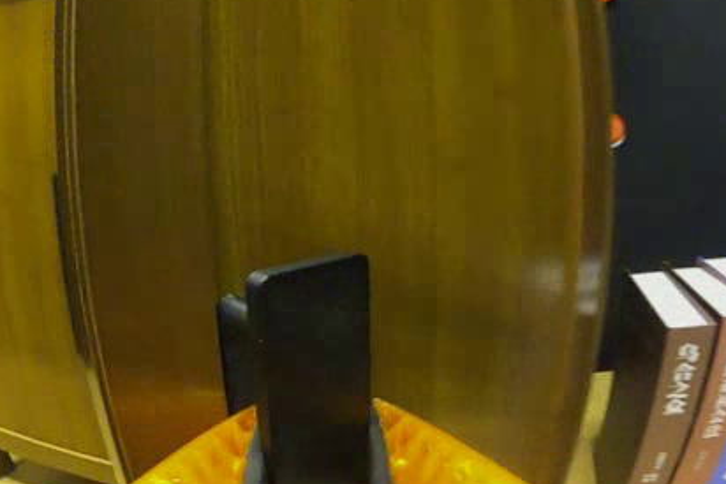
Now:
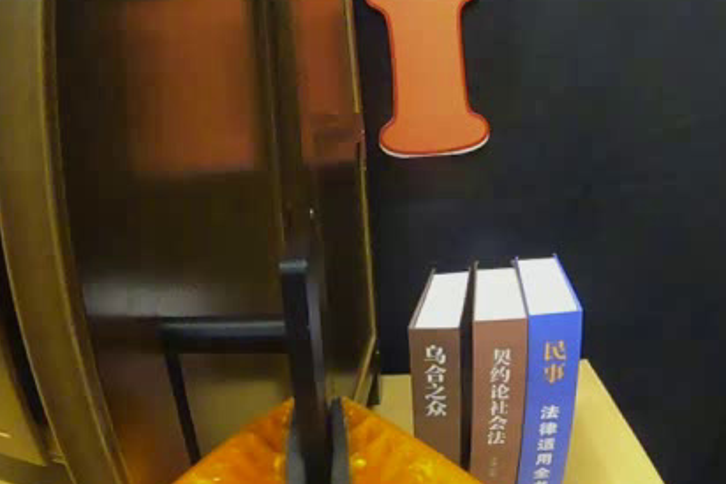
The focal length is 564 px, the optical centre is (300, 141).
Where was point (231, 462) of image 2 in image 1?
on the gripper
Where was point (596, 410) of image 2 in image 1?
hidden
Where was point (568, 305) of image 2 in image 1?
out of view
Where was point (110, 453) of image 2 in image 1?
on the gripper
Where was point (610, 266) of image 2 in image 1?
out of view
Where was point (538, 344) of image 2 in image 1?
out of view
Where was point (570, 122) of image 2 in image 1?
[699, 126]
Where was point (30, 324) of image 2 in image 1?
on the gripper
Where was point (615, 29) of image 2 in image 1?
out of view
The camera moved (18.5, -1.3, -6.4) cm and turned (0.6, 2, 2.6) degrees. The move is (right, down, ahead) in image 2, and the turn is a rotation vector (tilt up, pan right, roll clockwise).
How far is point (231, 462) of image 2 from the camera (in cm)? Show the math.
Same point in image 1: it moves with the camera, so can't triangulate
Depth by eye ~ 9.7 cm
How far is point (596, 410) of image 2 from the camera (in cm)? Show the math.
Same point in image 1: hidden, so can't triangulate
Depth by eye ~ 61.0 cm
